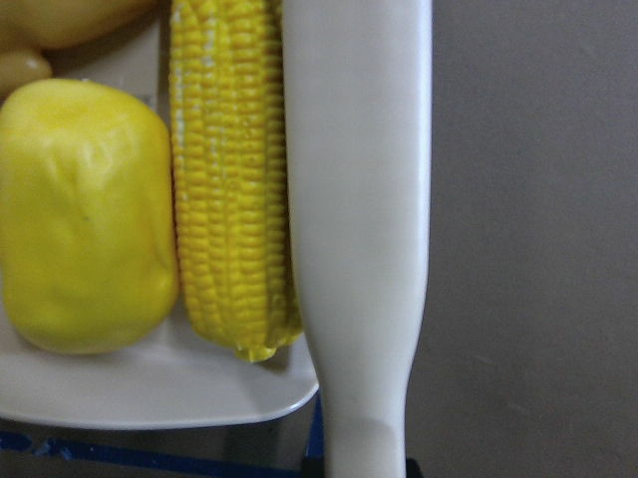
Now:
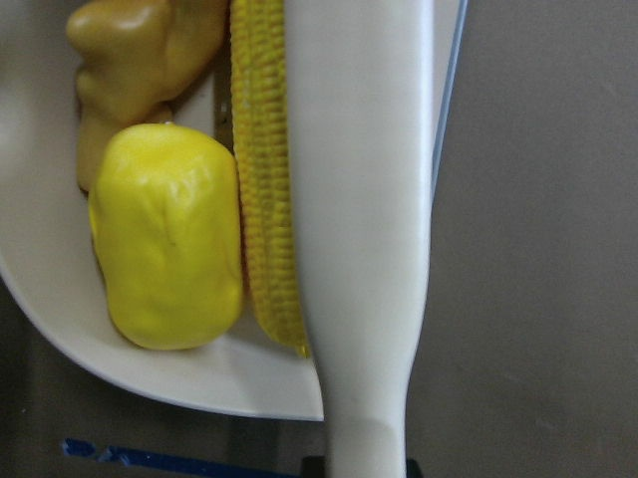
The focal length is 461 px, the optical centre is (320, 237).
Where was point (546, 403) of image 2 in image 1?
[518, 385]
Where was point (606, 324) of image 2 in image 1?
[581, 302]
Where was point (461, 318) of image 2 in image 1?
[432, 295]
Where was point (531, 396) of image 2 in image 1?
[503, 378]
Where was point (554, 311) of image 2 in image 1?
[529, 288]
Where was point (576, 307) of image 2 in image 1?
[551, 284]
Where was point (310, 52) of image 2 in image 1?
moved
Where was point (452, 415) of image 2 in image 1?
[421, 399]
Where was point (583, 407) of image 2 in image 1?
[555, 389]
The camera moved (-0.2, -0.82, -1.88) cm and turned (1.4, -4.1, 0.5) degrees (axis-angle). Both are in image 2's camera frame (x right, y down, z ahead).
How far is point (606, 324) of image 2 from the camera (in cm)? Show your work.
In image 1: (581, 302)
Lens distortion: small
With the camera's turn undone = (581, 302) rotated by (-1.4, 4.1, -0.5) degrees = (628, 314)
Shift in x = 628 - 606 = 22 px
Pixels from centre = 628 - 320 = 308 px
Depth = (focal length * move right - pixels from centre * move ahead) / shift = (461 * (-0.2) - 308 * (-1.88)) / 22 = (-92.2 - (-579.04)) / 22 = 486.84 / 22 = 22.1 cm
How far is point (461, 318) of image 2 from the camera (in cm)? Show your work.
In image 1: (432, 295)
Lens distortion: small
With the camera's turn undone = (432, 295) rotated by (-1.4, 4.1, -0.5) degrees = (469, 307)
Shift in y = 307 - 318 = -11 px
Pixels from centre = 307 - 237 = 70 px
Depth = (focal length * move down - pixels from centre * move ahead) / shift = (461 * (-0.82) - 70 * (-1.88)) / (-11) = (-378.02 - (-131.6)) / (-11) = -246.42 / (-11) = 22.4 cm
